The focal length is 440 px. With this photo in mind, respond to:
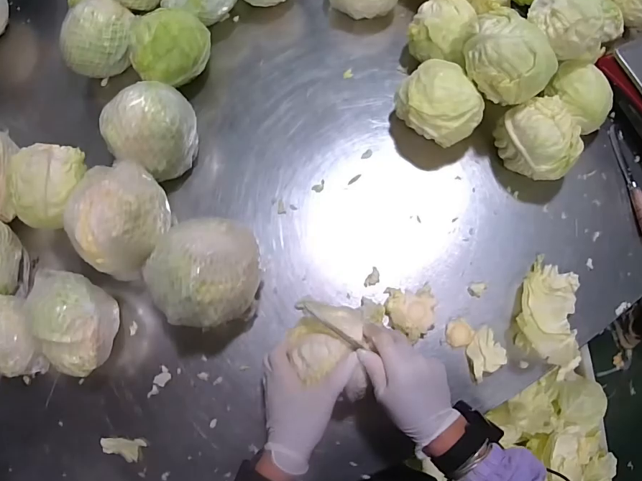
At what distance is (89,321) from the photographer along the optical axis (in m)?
0.48

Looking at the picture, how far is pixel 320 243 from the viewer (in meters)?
0.59

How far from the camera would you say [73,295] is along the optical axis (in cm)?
47.0

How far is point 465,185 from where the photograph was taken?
0.61 metres

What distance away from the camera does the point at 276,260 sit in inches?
23.29

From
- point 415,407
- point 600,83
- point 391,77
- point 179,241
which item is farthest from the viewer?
point 391,77

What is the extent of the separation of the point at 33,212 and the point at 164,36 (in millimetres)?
312

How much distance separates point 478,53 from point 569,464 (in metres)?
0.71

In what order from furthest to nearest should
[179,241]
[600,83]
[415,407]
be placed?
[600,83], [179,241], [415,407]

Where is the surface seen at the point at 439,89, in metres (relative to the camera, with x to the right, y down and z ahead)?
(0.151, -0.190, 0.524)

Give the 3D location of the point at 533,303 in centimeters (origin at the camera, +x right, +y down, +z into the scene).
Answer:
(28.7, 8.7, 54.7)

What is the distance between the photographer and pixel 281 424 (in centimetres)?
41.1

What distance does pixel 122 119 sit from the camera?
518mm

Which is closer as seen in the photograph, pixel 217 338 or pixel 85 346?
pixel 85 346

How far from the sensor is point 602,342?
1.30 m

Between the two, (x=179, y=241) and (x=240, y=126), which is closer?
(x=179, y=241)

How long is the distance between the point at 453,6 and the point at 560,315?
46.4cm

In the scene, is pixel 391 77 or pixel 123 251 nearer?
pixel 123 251

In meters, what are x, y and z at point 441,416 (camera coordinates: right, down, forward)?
(0.121, 0.178, 0.407)

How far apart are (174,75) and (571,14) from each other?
0.58 m

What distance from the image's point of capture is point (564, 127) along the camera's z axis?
508 mm

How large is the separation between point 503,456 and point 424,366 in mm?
127

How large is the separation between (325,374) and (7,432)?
547 millimetres
